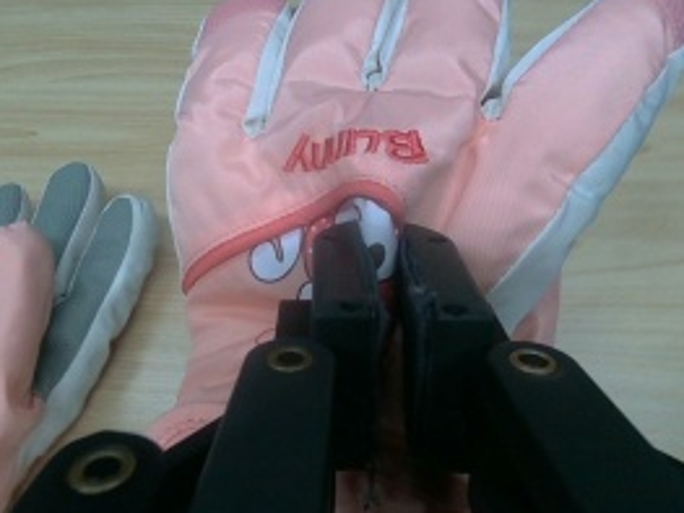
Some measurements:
What's the length of the vector from pixel <131, 339> to pixel <37, 173>? [inches] Round it. Tell me briefly.

My estimate is 5 in.

Check which of pixel <542, 381> and pixel <16, 423> is farther from the camera. Tell me briefly.

That's pixel <16, 423>.

Please determine whether pixel <485, 272> is closer to the camera than pixel <648, 154>. True or false?

True

is pixel <609, 209> further away than 7 in from cam
True or false?

True

